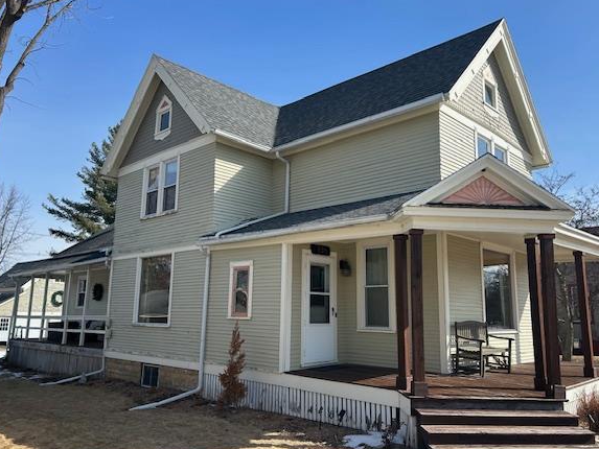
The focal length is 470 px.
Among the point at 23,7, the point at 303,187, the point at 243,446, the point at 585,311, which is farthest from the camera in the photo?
the point at 303,187

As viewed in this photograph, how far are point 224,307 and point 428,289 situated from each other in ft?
14.6

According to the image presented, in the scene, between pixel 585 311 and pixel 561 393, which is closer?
pixel 561 393

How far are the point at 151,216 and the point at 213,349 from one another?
4.60 meters

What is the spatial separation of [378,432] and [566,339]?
13493mm

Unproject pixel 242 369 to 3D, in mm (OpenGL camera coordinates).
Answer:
(-1134, -2856, -9370)

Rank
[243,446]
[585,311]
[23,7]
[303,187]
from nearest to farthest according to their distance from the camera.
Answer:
[243,446]
[23,7]
[585,311]
[303,187]

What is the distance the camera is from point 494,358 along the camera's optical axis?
1022cm

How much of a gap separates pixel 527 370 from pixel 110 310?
36.8 ft

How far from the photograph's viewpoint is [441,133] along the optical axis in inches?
392

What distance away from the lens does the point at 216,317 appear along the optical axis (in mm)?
10719

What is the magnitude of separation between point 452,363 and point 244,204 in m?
6.29

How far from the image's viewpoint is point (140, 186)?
1406 cm

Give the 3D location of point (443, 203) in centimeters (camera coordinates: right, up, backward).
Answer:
(228, 34, -748)

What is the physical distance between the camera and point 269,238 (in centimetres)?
977

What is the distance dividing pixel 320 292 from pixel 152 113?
7764 millimetres

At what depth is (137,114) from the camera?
46.5 ft

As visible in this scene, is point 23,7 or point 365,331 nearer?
point 23,7

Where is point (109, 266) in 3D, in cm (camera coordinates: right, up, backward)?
(-591, -132, -1483)

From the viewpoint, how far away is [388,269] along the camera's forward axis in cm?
1004

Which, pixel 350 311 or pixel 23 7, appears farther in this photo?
pixel 350 311

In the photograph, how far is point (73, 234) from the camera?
34.1 m

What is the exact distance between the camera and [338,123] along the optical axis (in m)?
11.7
